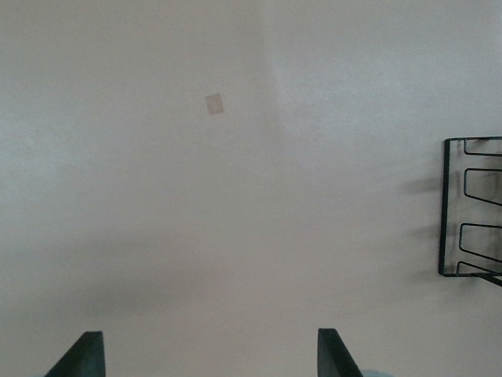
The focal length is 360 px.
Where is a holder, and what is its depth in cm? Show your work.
Location: (485, 219)
Edge pixels: (483, 278), (488, 136)
Size in the image = √((488 - 483)² + (278 - 136)²) = 142 px
Actual size ≈ 23.1 cm
Depth = focal length × actual size / size in the image = 360 × 23.1 / 142 = 58.6 cm
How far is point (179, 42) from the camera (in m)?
0.56
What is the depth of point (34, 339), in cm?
60.2
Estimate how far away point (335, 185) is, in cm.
58.1
